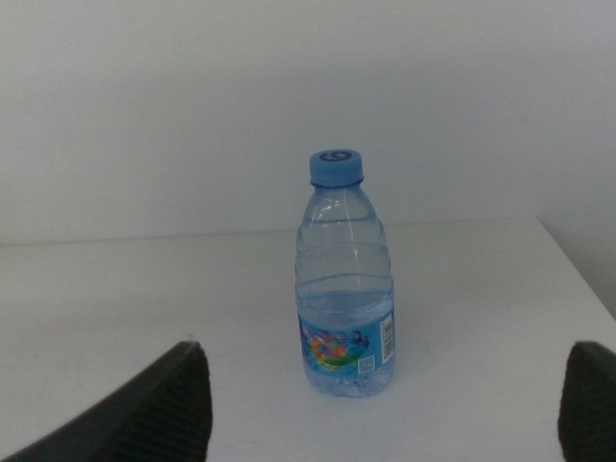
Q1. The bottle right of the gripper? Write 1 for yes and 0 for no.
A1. 0

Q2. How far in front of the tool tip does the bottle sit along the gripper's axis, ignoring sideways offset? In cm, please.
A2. 23.0 centimeters

